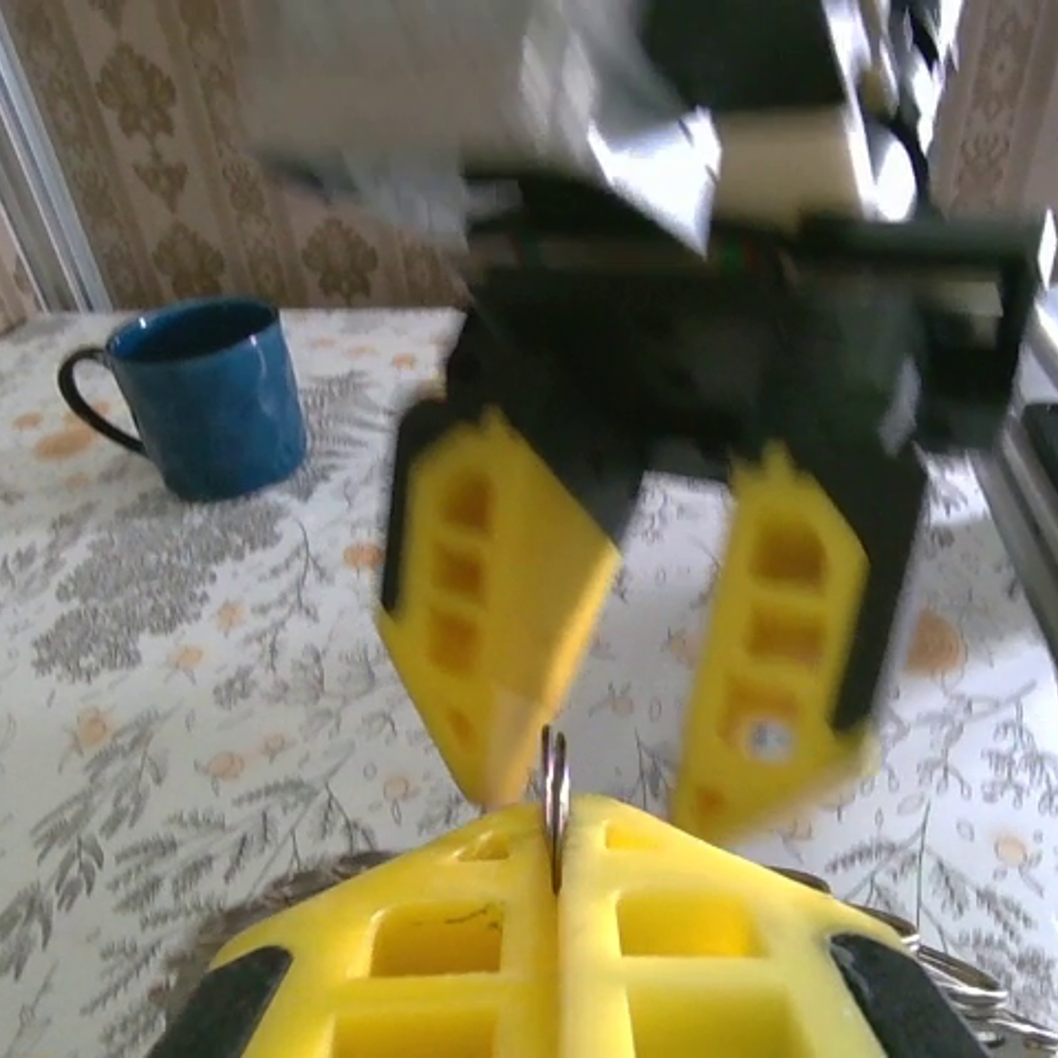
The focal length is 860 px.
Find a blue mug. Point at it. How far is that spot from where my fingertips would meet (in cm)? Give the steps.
Where the fingertips would meet: pixel (559, 844), depth ≈ 9.4 cm
Blue mug: pixel (206, 373), depth ≈ 41.5 cm
Forward = object depth - fingertip depth = 41.5 - 9.4 = 32.1 cm
Right of the fingertips ≈ -16.5 cm
Down from the fingertips ≈ -11.0 cm
Total distance = sqrt(forward^2 + right^2 + down^2) = sqrt(32.1^2 + (-16.5)^2 + (-11.0)^2) = 37.7 cm
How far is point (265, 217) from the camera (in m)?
0.708
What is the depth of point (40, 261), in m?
0.736
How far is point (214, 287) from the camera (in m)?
0.759
